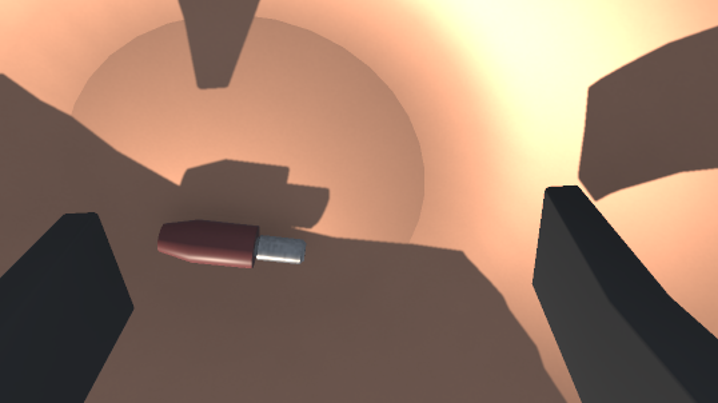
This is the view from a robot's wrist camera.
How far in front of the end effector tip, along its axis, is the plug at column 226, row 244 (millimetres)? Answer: 13
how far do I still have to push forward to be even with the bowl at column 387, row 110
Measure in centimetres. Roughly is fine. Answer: 2
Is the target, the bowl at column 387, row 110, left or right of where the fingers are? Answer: right
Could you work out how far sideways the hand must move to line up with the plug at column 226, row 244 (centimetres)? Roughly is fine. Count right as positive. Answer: -2
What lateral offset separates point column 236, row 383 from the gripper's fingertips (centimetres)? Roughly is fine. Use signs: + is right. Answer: -3
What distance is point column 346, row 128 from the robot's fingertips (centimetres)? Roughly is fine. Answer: 3
